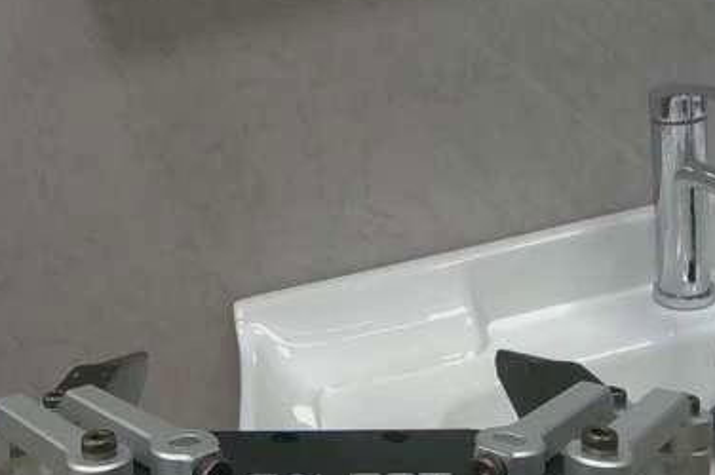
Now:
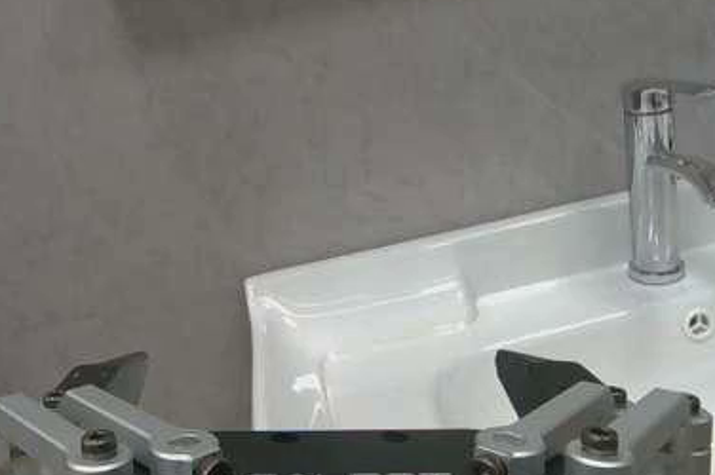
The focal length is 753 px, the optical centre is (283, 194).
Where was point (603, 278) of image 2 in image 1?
[626, 301]
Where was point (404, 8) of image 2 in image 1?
[408, 6]
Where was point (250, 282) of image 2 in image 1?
[239, 307]
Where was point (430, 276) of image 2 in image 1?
[437, 300]
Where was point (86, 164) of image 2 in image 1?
[60, 176]
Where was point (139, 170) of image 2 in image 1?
[118, 182]
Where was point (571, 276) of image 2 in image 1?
[590, 299]
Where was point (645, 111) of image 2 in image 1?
[675, 119]
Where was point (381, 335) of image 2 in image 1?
[382, 365]
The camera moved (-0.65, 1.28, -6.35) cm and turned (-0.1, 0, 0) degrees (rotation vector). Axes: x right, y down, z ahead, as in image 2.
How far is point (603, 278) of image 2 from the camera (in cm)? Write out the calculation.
Match in image 1: (626, 301)
Lens distortion: small
Without the rotation = (626, 301) rotated by (0.1, 0, 0) degrees = (626, 300)
Parallax in x = 626 - 603 = 23 px
Pixels from centre = 626 - 283 = 343 px
Depth = (focal length · move right - pixels from centre · move ahead) / parallax = (753 · (-0.65) - 343 · (-6.35)) / 23 = (-489.45 - (-2178.05)) / 23 = 1688.6 / 23 = 73.4 cm
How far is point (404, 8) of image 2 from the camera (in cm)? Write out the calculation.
Match in image 1: (408, 6)
Lens distortion: small
Without the rotation = (408, 6) rotated by (0.1, 0, 0) degrees = (408, 5)
Parallax in x = 408 - 404 = 4 px, too small to triangulate
Depth by eye ≈ 72.0 cm
